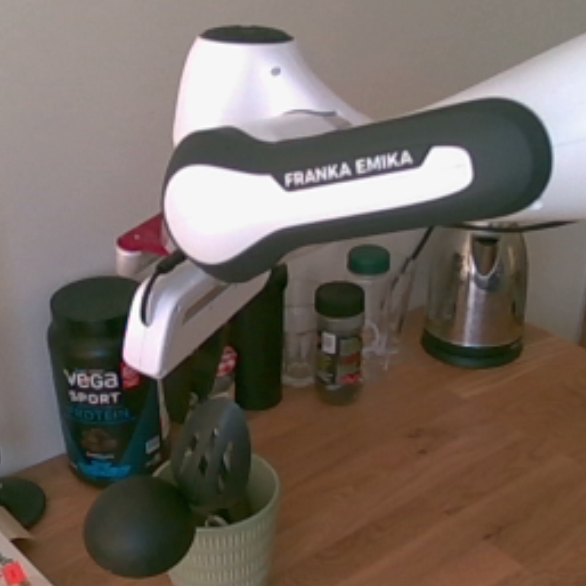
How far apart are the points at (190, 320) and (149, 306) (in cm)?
5.3
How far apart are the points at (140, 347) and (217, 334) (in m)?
0.124
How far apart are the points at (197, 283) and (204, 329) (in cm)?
6.1
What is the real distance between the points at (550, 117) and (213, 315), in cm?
37.1
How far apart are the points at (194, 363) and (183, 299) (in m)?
0.109
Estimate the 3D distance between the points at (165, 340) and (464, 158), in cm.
30.4
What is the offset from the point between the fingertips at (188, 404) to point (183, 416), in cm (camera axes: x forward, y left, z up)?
-2.4, 0.2, -0.9
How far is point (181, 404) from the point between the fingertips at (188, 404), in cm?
3.3
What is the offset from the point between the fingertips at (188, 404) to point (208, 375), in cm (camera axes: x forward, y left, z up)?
-1.0, -2.0, 2.8
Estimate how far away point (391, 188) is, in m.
0.495
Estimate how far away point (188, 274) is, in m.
0.707
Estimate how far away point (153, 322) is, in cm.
69.0
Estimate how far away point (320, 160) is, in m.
0.512
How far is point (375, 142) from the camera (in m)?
0.492
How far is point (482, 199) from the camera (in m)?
0.472
